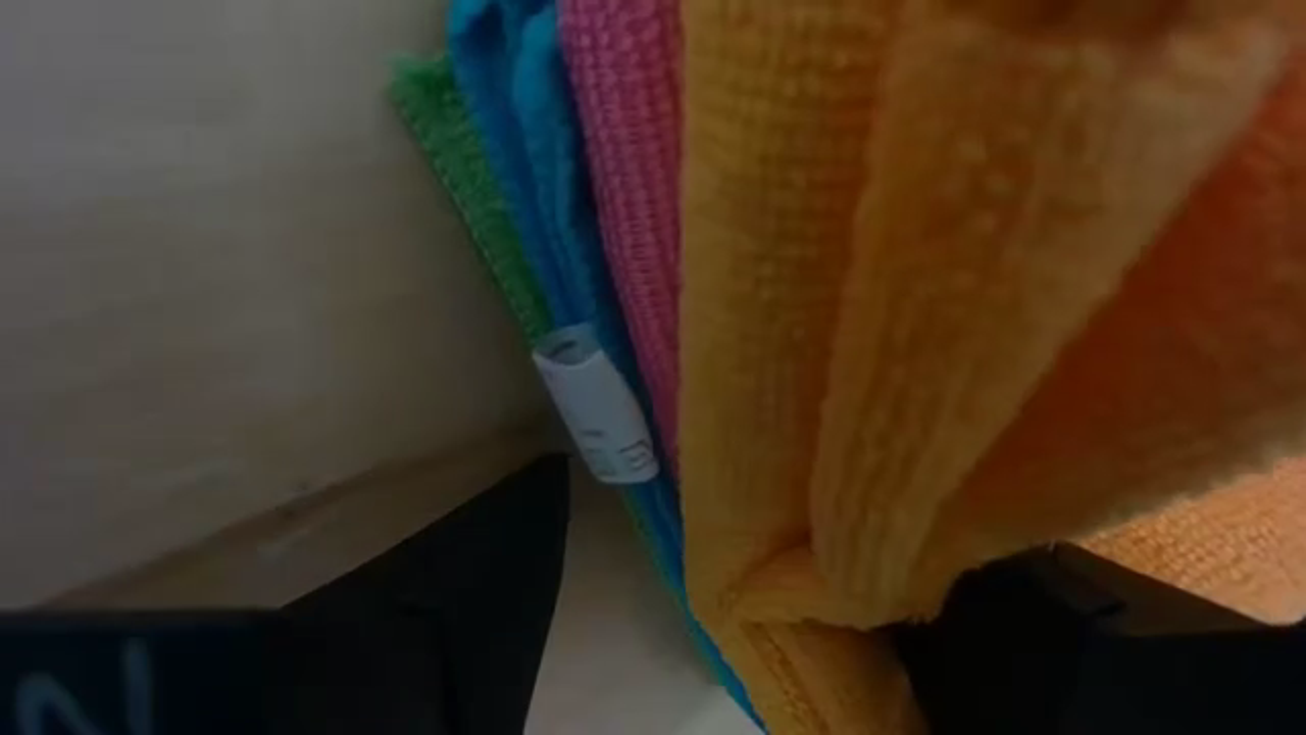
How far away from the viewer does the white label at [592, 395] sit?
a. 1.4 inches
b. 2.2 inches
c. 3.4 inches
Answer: c
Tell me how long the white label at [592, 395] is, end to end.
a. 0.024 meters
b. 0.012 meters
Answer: a
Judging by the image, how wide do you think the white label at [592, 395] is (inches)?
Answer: 0.4 inches
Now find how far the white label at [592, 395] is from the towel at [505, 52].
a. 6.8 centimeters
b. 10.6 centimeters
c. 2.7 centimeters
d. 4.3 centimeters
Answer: d
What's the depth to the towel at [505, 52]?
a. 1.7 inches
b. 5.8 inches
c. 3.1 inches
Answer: c
